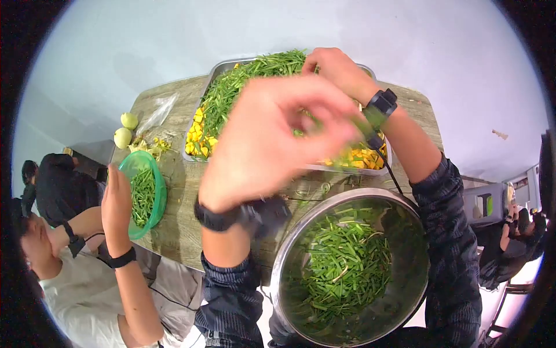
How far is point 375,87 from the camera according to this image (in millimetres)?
212

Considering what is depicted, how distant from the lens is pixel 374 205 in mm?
378

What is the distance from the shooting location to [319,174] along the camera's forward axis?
1.265 ft

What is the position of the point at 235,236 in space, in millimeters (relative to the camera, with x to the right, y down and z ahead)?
(-61, 80, 218)

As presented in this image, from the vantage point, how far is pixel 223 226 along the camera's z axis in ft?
0.59

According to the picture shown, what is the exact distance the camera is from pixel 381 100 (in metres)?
0.20

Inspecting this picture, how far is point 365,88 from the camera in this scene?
8.43 inches

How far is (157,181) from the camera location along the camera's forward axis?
34.0 cm

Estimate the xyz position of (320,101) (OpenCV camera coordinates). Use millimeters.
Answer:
(27, -52, 116)

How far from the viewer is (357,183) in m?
0.38

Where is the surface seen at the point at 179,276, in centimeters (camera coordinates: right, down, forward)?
(-33.6, 32.9, 44.3)

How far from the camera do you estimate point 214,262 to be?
231 mm
